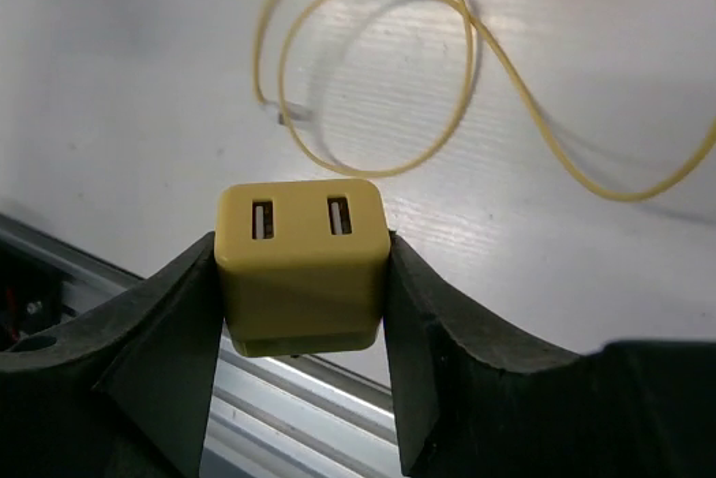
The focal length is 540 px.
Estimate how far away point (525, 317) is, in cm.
26.2
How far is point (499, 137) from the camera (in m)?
0.262
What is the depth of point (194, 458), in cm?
11.0
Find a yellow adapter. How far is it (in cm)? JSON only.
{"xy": [302, 246], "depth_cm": 12.0}
